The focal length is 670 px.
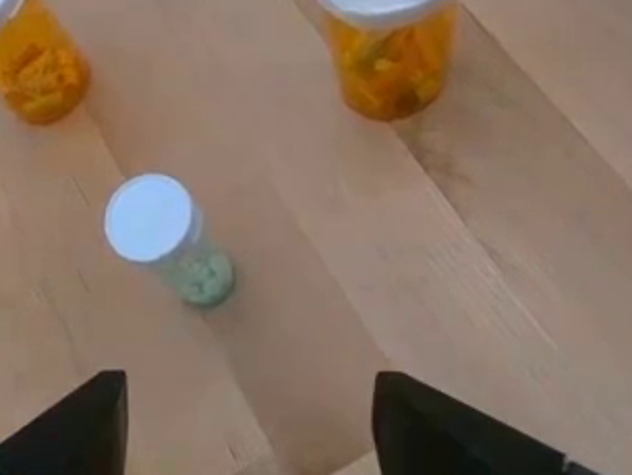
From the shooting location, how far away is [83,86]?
27.1 centimetres

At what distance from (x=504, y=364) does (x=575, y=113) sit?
88 mm

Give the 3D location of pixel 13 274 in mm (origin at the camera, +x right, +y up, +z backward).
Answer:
(-120, -14, -250)

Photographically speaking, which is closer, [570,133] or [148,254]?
[148,254]

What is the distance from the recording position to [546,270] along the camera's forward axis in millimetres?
230

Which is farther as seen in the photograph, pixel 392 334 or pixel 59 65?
pixel 59 65

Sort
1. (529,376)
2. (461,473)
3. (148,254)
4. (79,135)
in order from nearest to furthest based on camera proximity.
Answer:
(461,473) < (148,254) < (529,376) < (79,135)

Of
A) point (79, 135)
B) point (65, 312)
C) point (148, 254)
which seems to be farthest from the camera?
point (79, 135)

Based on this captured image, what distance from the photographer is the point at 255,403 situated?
0.23 m

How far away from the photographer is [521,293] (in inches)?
8.99

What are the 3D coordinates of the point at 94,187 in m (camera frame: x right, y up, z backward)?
(-0.088, 0.020, -0.258)

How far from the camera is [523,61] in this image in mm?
254

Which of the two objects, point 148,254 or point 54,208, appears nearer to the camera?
point 148,254

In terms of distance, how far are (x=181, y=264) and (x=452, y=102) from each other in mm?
119

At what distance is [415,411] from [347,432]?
0.443 feet

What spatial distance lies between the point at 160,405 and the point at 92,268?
6.0 cm

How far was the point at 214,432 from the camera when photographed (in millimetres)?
223

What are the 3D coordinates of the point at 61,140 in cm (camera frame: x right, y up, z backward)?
(-10.5, 4.1, -26.7)

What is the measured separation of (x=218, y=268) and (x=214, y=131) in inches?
2.41

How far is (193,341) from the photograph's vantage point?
0.23 m

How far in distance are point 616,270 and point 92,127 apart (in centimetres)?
19.5

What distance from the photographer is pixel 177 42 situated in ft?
0.90

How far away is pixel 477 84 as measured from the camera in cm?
25.3
